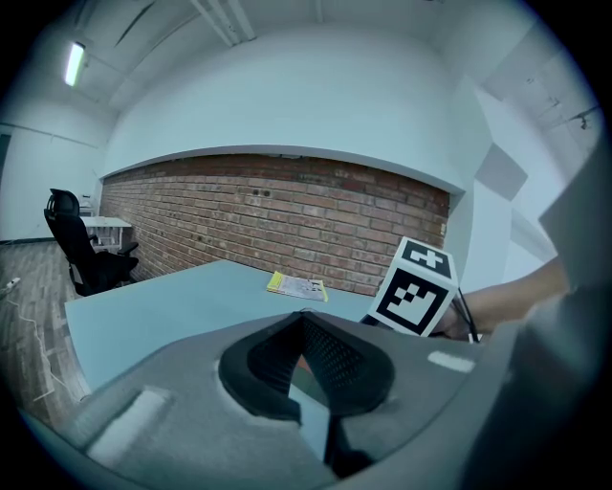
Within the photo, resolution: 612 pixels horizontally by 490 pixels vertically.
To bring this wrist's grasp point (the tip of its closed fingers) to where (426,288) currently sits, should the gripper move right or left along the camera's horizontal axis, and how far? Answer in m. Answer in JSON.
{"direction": "right", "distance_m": 0.097}

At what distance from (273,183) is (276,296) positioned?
0.598 m

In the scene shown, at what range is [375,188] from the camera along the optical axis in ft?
2.274

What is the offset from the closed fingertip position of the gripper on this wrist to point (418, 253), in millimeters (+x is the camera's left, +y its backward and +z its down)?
(-109, -14, -43)

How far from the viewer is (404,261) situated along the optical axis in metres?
0.112

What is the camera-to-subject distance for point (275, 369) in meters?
0.072

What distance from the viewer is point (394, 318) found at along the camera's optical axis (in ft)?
0.379

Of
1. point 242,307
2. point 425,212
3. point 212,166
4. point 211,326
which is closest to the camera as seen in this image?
point 211,326

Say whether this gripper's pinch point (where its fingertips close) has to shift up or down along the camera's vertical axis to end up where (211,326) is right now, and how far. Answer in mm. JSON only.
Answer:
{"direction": "down", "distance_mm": 162}

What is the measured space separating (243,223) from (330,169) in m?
0.581

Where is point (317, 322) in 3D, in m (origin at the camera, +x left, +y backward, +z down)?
(-0.010, -0.090, 0.053)

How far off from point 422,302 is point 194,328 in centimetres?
44.0

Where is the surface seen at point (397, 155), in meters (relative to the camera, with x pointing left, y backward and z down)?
(-0.436, -0.542, -0.406)

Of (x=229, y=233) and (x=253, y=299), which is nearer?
(x=253, y=299)

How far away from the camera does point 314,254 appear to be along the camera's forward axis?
2.514 ft

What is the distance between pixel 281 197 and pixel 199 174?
0.679 metres

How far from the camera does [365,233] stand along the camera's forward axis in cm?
71.8

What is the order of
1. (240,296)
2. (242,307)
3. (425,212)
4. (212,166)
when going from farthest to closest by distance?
(212,166)
(425,212)
(240,296)
(242,307)

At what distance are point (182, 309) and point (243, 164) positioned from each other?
2.731 feet

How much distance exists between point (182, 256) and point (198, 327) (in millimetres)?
926

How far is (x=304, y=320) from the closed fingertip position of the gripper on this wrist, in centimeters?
1.4

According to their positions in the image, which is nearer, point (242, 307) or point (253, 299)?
point (242, 307)

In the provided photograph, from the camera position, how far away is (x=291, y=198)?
767mm

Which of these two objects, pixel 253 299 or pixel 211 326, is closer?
pixel 211 326

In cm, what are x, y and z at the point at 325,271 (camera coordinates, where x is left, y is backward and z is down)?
(-12.0, -76.2, 15.3)

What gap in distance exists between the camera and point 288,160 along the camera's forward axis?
0.755 meters

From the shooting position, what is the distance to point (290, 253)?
78.6cm
